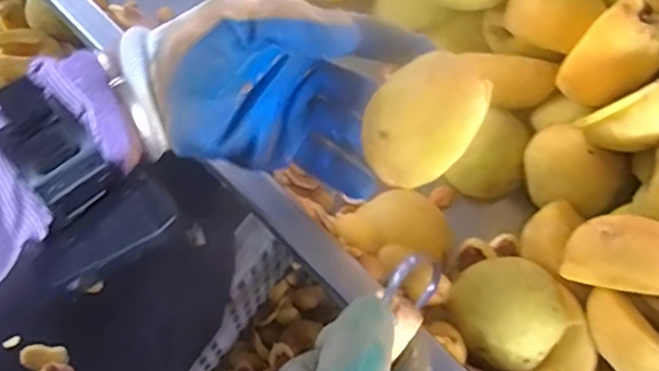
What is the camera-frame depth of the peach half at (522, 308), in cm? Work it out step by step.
Edges: (461, 272), (551, 351)
Real size across the view ≈ 6.5 cm
Size in pixels = √((551 - 461)² + (351 - 272)²) = 120 px
Focal length ≈ 630 px
Distance from the camera = focal length · real size / size in pixels = 630 · 6.5 / 120 = 34.1 cm
